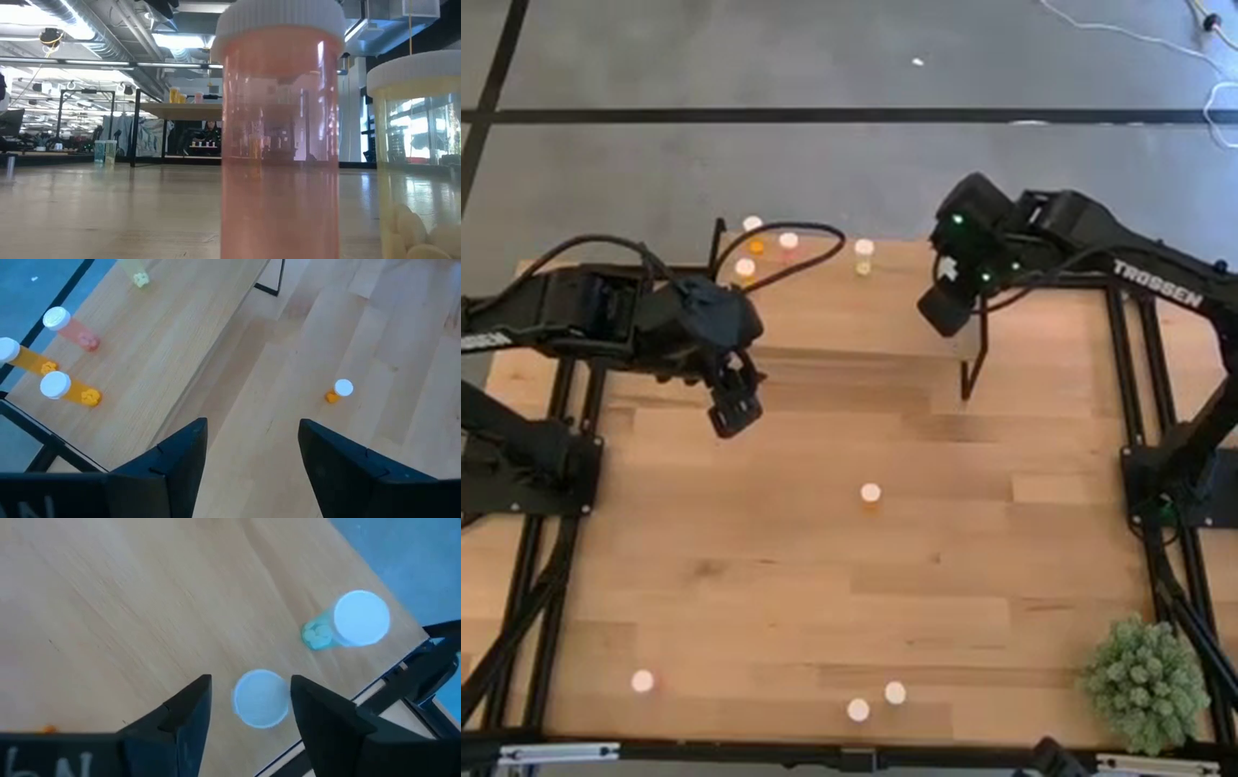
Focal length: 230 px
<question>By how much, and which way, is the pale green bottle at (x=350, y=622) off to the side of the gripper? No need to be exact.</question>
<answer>right 5 centimetres</answer>
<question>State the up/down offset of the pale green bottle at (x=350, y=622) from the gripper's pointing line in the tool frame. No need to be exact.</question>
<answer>up 3 centimetres</answer>
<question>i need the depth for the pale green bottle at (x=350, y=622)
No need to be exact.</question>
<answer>11 centimetres</answer>
